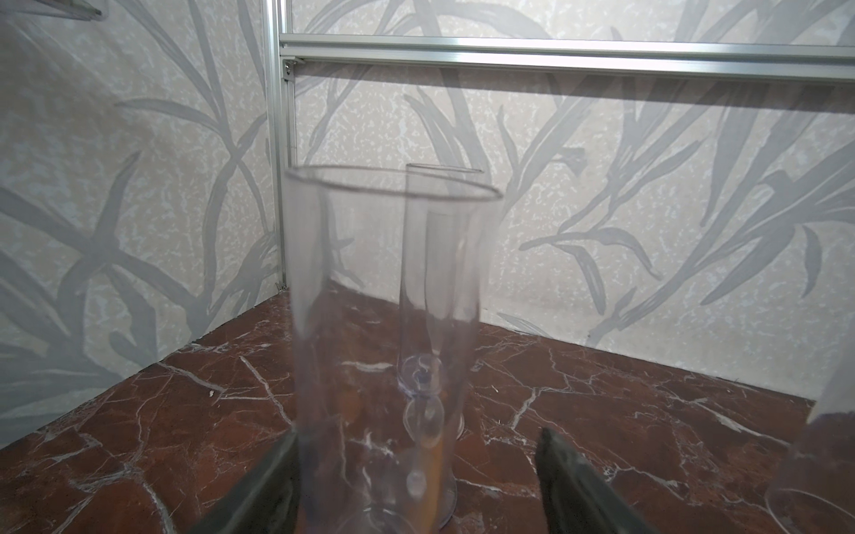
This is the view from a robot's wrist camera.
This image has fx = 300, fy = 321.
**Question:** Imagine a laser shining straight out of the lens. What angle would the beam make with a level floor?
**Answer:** 19 degrees

